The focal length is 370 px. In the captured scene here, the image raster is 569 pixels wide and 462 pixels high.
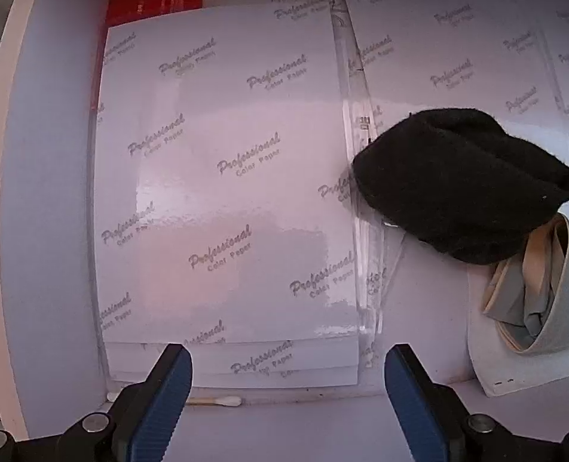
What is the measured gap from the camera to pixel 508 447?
2.23 inches

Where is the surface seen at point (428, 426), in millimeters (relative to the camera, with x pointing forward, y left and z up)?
(72, -33, -45)

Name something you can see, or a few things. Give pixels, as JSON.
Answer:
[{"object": "black rolled cloth", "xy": [463, 184]}, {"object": "grey-and-beige cloth", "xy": [553, 294]}, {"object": "cotton swab", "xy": [215, 402]}]

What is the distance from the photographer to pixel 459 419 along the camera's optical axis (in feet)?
0.229

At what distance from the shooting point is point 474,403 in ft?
0.557

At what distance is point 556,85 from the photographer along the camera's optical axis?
19.3 centimetres

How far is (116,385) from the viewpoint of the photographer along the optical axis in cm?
19.8

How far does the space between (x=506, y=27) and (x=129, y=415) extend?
30.0 cm

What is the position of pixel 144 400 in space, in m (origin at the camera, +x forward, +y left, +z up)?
(0.078, 0.034, -0.041)

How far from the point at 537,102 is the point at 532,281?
4.75 inches

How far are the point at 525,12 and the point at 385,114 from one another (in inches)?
6.37

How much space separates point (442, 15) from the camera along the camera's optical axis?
7.93 inches

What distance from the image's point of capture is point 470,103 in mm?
196

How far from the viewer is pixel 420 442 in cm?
7.5

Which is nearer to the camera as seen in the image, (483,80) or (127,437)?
(127,437)

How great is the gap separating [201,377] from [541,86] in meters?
0.291

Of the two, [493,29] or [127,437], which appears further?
[493,29]
